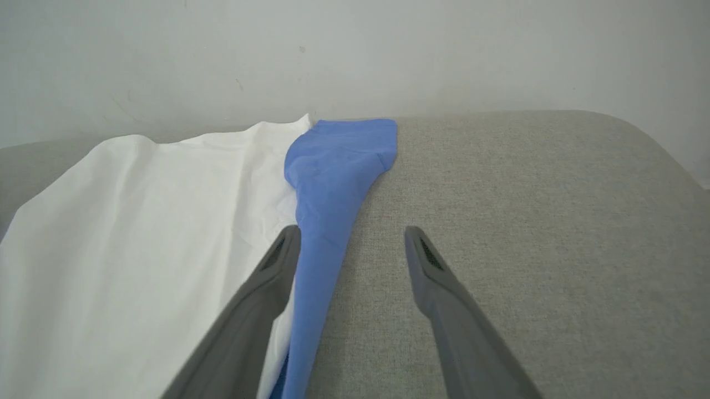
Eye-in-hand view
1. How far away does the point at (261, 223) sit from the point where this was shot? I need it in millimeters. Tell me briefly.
The point at (261, 223) appears at a camera distance of 237 millimeters.
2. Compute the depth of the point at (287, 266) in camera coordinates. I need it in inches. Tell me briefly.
From the viewpoint of this photo, the point at (287, 266) is 3.4 inches away.
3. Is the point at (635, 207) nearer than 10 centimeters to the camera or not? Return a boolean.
False
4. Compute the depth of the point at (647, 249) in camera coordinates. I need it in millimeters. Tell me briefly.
From the lens, the point at (647, 249) is about 200 millimeters away.
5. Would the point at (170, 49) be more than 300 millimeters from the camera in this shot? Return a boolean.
True
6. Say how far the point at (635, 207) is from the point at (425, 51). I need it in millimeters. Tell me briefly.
The estimated distance from the point at (425, 51) to the point at (635, 207) is 327 millimeters.
